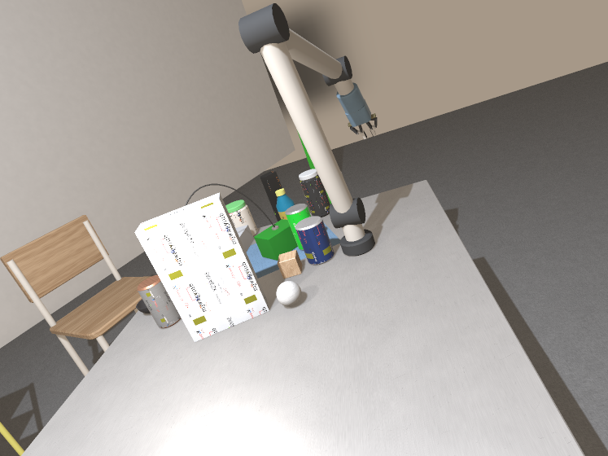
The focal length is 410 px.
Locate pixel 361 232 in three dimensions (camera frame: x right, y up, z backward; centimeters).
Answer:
(14.6, -1.1, -102.9)

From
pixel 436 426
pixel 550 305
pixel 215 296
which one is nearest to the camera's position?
pixel 436 426

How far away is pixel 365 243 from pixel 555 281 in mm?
1177

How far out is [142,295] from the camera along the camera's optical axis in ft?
3.273

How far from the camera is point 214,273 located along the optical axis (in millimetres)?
881

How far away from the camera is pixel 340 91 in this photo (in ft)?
4.048

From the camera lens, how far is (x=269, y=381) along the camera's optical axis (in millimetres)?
720

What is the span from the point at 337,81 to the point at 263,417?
3.049 ft

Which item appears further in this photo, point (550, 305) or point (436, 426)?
point (550, 305)

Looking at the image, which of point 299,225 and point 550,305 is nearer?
point 299,225

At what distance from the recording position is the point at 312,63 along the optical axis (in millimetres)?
982

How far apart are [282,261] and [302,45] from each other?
509 mm

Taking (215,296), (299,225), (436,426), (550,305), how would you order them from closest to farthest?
(436,426)
(215,296)
(299,225)
(550,305)

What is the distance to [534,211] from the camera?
230.0 cm

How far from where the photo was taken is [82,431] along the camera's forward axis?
77.4 cm

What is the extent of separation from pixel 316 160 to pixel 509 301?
1.247 m

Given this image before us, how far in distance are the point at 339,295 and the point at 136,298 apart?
4.426 ft

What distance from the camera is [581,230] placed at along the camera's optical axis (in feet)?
6.498

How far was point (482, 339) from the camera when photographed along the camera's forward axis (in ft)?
2.086

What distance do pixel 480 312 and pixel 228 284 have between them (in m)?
0.509

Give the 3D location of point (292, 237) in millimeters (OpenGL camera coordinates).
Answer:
(-33, -27, -1194)

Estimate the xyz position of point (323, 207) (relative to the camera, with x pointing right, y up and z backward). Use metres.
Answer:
(0.064, 0.069, -1.345)
